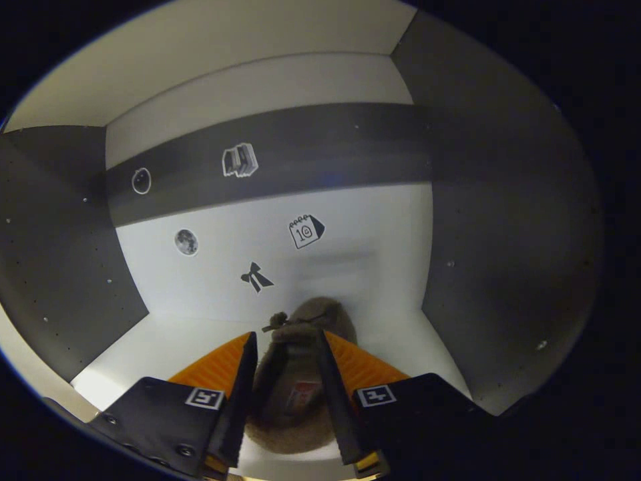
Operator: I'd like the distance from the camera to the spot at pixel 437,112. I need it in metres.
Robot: 0.165m, roughly.
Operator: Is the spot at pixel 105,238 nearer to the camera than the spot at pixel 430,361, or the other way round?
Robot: Closer: the spot at pixel 430,361
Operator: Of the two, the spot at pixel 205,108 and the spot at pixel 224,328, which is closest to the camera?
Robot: The spot at pixel 205,108 sits closer.
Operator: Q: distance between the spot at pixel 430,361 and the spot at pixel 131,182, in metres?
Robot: Around 0.486m.
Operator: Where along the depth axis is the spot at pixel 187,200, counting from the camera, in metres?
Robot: The spot at pixel 187,200 sits about 0.234m away.
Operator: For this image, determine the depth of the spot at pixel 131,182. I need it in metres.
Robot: The camera is 0.220m from the spot at pixel 131,182.
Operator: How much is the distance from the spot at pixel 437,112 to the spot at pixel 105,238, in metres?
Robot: About 0.506m apart.
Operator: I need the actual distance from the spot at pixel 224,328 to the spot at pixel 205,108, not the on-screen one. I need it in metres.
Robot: 0.358m or so.
